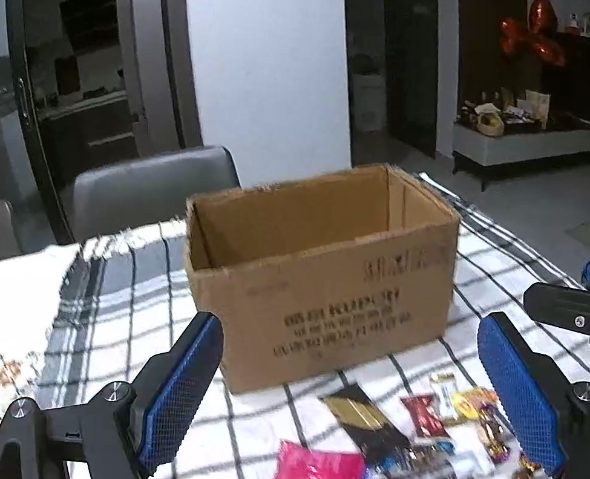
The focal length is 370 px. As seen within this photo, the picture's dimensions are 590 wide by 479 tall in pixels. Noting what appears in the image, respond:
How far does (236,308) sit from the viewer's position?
288mm

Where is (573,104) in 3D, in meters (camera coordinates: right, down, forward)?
(2.287, -1.112, 2.302)

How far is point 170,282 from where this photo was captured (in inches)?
20.87

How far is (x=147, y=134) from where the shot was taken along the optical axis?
1551 millimetres

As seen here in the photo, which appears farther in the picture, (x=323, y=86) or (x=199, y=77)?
(x=323, y=86)

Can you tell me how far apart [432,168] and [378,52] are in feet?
4.821

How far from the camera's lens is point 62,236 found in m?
1.518

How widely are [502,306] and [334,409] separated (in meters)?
0.245

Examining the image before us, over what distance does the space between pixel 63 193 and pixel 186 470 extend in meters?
3.409

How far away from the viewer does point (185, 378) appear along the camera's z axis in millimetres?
97

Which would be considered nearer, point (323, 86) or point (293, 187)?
point (293, 187)

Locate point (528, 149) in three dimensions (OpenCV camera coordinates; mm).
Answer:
(1609, -622, 2163)

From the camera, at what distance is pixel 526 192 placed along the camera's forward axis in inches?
86.02

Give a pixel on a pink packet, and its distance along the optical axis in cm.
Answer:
[315,470], 24.5 cm

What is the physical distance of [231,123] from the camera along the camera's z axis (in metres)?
1.376

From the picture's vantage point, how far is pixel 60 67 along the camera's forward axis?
9.599 ft

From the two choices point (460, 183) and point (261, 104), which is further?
point (460, 183)

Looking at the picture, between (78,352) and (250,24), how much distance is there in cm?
121.7
